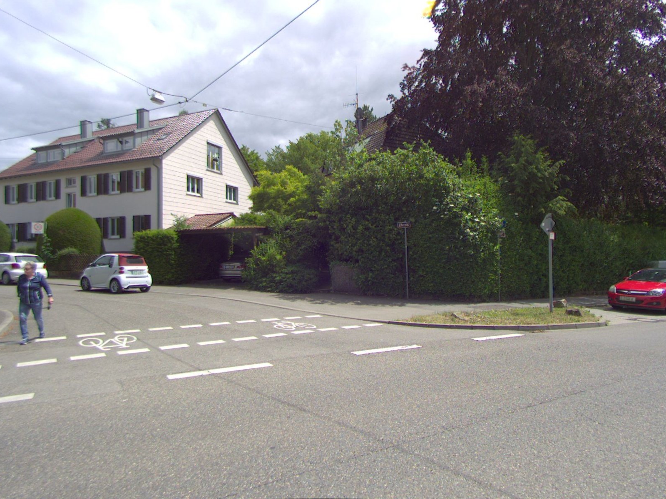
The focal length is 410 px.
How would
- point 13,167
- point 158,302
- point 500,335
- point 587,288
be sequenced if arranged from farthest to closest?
1. point 13,167
2. point 587,288
3. point 158,302
4. point 500,335

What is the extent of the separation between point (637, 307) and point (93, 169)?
30517mm

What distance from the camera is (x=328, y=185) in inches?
767

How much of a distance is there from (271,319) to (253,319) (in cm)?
46

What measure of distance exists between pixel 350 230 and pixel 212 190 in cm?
1676

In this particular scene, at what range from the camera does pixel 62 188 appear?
2863 centimetres

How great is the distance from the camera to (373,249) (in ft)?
52.0

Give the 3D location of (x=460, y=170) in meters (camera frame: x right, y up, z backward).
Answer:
(5.54, 3.31, -17.93)

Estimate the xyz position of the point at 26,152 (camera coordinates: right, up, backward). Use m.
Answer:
(-25.47, 7.71, -33.56)

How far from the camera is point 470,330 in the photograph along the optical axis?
9166 mm

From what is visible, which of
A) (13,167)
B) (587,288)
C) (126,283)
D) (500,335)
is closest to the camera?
(500,335)

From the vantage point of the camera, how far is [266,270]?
17.8m

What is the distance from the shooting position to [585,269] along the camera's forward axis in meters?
18.5

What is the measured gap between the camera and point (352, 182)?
17.1 m

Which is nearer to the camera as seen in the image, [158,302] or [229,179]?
[158,302]

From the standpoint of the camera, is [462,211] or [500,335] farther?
[462,211]

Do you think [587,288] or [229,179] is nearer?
[587,288]

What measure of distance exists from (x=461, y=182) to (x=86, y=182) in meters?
25.1

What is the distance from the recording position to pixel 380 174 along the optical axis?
1638 centimetres

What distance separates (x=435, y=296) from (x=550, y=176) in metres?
6.73

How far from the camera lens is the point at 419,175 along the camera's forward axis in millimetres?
15916

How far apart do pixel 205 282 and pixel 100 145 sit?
675 inches

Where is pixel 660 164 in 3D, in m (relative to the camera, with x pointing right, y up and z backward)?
(16.40, 4.09, -20.92)
